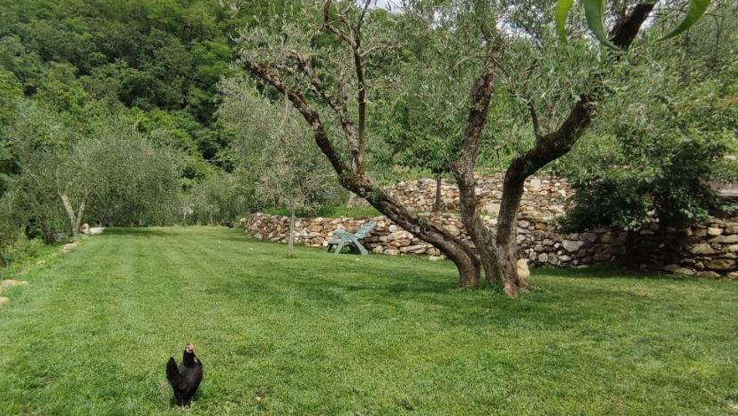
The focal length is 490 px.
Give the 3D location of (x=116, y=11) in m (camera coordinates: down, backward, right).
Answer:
(-21.04, -50.97, -27.34)

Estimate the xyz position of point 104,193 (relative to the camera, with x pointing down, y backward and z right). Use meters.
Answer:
(-0.73, -23.09, -13.26)

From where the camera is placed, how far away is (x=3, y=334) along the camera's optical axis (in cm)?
502

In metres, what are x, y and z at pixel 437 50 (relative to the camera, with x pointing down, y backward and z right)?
(-2.31, -7.56, 0.96)

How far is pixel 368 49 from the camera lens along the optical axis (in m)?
7.69

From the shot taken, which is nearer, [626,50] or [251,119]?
[626,50]

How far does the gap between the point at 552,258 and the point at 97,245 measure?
1460 centimetres

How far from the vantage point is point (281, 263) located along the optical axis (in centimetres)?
1300

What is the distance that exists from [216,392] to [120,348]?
1672mm

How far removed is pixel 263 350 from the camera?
16.0 feet

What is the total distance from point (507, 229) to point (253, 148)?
51.7 ft

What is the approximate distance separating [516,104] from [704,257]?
6226 mm

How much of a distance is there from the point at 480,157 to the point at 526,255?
4.95 metres

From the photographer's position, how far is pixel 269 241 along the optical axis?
23349 millimetres

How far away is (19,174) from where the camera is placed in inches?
641

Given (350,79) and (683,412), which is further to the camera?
(350,79)

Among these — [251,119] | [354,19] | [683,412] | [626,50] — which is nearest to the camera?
[683,412]

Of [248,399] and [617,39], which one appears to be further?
[617,39]

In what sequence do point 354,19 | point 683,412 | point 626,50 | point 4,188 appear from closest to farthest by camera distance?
point 683,412, point 626,50, point 354,19, point 4,188

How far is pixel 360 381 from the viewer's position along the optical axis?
408 cm

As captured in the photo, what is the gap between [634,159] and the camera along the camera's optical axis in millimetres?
10781

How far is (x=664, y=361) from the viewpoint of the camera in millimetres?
4620

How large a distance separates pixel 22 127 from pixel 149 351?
15187 mm
